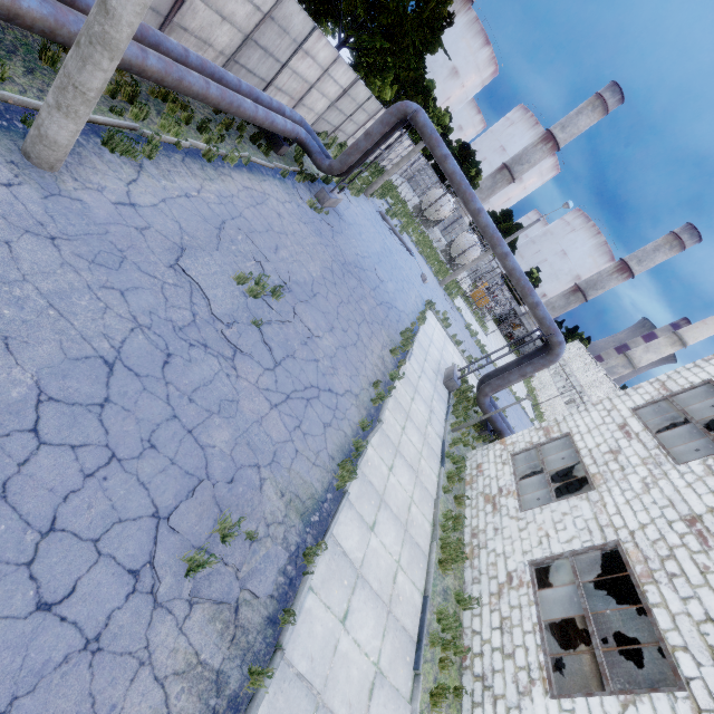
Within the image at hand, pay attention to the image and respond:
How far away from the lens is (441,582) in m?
8.76

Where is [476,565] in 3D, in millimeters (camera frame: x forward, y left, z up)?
(9805, -3294, -5714)

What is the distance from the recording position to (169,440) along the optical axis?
5.14 m

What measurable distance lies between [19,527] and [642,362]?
63218 mm

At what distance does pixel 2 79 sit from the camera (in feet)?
19.2

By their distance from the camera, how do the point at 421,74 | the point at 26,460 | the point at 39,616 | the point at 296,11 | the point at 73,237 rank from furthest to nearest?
1. the point at 421,74
2. the point at 296,11
3. the point at 73,237
4. the point at 26,460
5. the point at 39,616

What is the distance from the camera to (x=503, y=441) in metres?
13.9

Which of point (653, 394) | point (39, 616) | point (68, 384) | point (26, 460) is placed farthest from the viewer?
point (653, 394)

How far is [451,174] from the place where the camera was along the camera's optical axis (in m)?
13.8

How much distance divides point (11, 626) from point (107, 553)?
2.84 feet

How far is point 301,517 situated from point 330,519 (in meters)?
0.77

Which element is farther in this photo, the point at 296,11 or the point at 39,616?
the point at 296,11

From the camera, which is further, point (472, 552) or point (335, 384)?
point (472, 552)

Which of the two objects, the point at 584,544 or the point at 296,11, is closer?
the point at 584,544

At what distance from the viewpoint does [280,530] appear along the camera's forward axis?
5.87 meters

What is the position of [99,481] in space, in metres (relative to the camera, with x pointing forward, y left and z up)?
(4.23, 3.05, -1.48)

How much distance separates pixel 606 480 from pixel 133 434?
11036 mm

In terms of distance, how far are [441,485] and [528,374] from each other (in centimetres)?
751

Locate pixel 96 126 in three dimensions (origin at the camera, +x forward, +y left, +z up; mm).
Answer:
(7121, 5196, 4595)

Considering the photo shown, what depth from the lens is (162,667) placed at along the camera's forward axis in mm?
3850

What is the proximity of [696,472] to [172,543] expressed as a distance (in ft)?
35.7

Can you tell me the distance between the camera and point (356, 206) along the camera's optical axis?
67.9 ft

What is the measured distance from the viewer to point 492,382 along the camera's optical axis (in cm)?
1644
